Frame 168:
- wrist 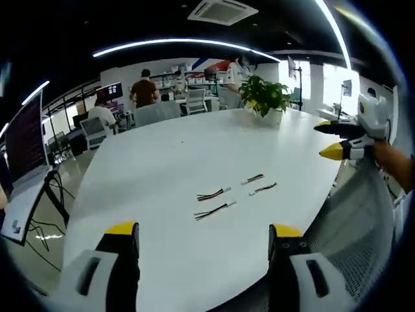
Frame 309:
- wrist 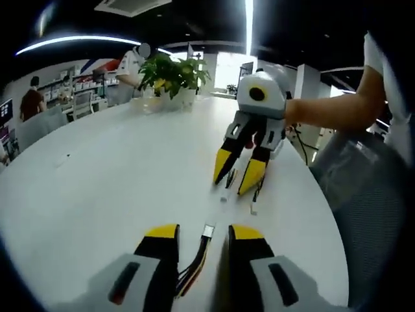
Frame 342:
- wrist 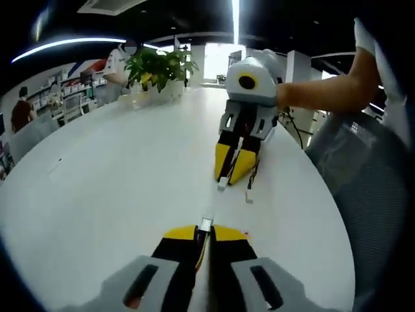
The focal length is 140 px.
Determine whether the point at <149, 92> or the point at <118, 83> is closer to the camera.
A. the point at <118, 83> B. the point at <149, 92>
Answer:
B. the point at <149, 92>
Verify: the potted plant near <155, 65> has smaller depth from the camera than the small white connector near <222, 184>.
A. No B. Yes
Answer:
A. No
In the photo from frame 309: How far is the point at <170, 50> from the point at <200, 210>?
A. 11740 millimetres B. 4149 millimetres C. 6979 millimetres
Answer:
C. 6979 millimetres
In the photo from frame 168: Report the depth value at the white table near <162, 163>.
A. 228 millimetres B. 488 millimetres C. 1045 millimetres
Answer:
B. 488 millimetres
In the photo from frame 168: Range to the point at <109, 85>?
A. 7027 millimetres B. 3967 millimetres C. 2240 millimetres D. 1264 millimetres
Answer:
C. 2240 millimetres
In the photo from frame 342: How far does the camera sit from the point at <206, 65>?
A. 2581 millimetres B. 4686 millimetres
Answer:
B. 4686 millimetres
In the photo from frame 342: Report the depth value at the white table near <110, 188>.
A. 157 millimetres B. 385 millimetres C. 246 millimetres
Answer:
A. 157 millimetres
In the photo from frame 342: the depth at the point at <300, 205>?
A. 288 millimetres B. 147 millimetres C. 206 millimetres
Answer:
B. 147 millimetres
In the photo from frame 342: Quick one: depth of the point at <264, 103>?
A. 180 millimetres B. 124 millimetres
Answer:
A. 180 millimetres
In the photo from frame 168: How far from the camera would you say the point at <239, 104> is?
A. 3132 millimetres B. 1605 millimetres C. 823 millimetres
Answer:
B. 1605 millimetres
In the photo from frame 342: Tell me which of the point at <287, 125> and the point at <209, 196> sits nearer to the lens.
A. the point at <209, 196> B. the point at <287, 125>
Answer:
A. the point at <209, 196>
